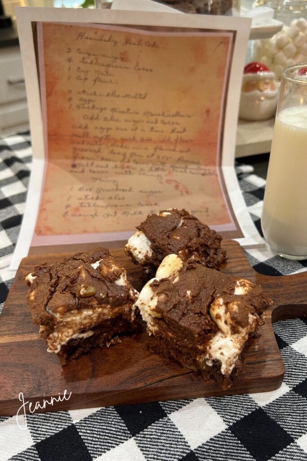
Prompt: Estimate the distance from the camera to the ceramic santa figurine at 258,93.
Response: Maybe 87.0 cm.

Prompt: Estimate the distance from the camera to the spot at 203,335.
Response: Maybe 50.4 cm.

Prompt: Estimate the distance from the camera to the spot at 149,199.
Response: Maybe 78.1 cm.

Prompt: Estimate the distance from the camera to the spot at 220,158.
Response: Maybe 82.7 cm.

